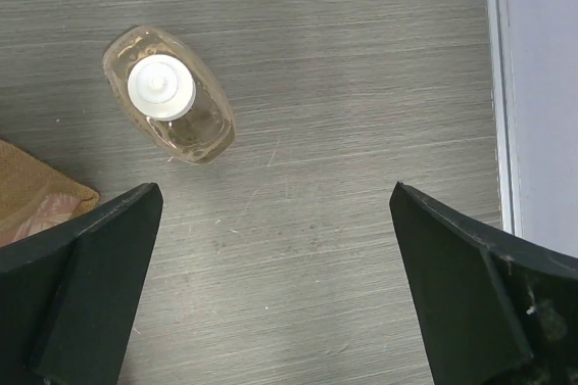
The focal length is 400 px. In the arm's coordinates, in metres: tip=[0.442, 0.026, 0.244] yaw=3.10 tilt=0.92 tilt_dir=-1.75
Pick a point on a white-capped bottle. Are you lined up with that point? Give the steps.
White-capped bottle: at (166, 89)
Spot straight below the gripper: (234, 171)
Gap right in the picture: about -0.043 m
Gap up in the picture: about 0.042 m
Picture right, in the arm's axes = (cos(yaw), sin(yaw)) = (cos(3.10), sin(3.10)) = (-0.999, 0.042)
Picture up, in the arm's axes = (-sin(yaw), cos(yaw)) = (-0.042, -0.999)
Move = gap right * picture right + gap up * picture up = -0.043 * (-0.999, 0.042) + 0.042 * (-0.042, -0.999) = (0.041, -0.044) m
Target = tip + move = (0.442, 0.026) + (0.041, -0.044) = (0.483, -0.018) m
Distance to move = sqrt(0.041^2 + (-0.044)^2) = 0.060 m
Lined up (within 0.02 m)? 0.060 >= 0.02, so no
